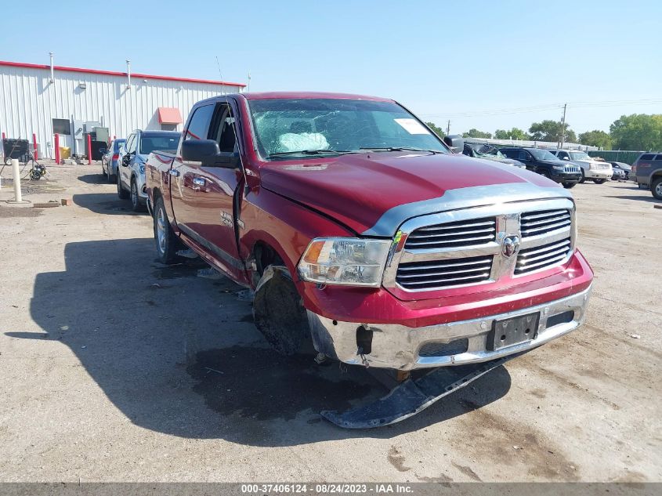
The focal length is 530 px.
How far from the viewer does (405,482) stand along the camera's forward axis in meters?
2.66

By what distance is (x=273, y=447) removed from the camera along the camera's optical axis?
116 inches

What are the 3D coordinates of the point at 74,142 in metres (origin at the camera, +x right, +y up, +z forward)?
(-14.85, 6.11, 30.73)

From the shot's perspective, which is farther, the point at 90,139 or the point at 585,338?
the point at 90,139

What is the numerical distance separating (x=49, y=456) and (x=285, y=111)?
2.91 m

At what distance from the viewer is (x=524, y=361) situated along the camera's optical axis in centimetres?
413

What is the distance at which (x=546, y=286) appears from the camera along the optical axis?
10.4ft

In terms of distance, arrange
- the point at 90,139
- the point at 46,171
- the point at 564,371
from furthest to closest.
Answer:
the point at 90,139 > the point at 46,171 > the point at 564,371

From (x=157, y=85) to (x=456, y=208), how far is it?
111ft

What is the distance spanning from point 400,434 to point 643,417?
156 centimetres

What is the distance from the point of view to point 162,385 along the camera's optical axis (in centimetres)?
367

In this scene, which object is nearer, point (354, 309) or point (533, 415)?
point (354, 309)

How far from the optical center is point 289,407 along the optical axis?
3367 millimetres

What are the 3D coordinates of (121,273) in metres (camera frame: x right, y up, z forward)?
(-2.59, -0.32, 6.60)

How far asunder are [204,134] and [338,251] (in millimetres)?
3055

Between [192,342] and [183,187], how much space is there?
1754 millimetres

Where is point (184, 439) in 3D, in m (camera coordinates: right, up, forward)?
(-0.83, -1.08, 3.00)

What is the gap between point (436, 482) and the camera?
8.74 ft

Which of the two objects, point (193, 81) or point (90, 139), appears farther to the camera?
point (193, 81)

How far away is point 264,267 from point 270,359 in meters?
0.79

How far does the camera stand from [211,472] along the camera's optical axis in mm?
2707

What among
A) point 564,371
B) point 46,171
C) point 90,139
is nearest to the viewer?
point 564,371

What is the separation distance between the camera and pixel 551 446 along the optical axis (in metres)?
3.00
